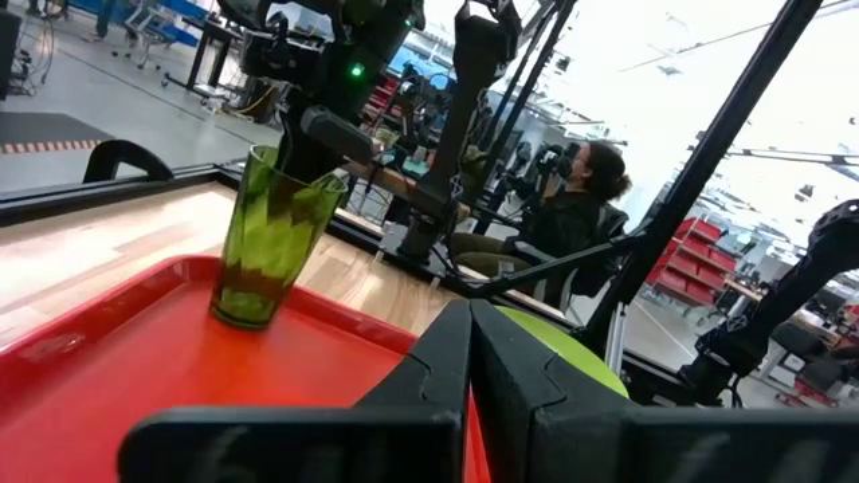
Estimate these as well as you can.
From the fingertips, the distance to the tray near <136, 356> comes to 32 cm.
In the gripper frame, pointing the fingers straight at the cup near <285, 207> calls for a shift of 13 cm to the left and 4 cm down.
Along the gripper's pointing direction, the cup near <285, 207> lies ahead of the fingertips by 26 cm.
